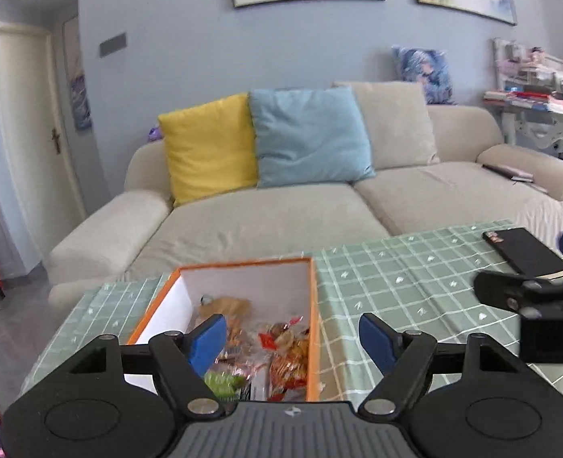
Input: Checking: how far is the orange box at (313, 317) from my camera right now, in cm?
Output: About 31.8 cm.
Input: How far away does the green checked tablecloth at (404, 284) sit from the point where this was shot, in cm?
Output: About 50.6 cm.
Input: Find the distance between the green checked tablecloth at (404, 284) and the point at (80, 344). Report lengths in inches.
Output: About 25.0 in.
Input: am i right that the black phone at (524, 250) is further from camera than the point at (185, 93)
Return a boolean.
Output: False
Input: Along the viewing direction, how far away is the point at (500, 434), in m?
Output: About 0.037 m.
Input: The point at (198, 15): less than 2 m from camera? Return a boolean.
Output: True
